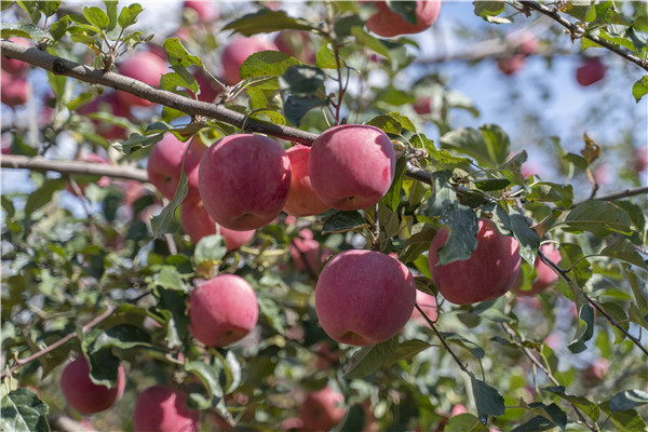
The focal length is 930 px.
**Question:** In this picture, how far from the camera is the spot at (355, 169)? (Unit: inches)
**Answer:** 30.3

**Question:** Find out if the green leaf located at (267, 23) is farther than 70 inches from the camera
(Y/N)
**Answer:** N

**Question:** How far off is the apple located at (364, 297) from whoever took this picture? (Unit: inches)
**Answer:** 31.7

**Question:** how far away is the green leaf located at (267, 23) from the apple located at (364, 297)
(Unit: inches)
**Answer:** 9.7

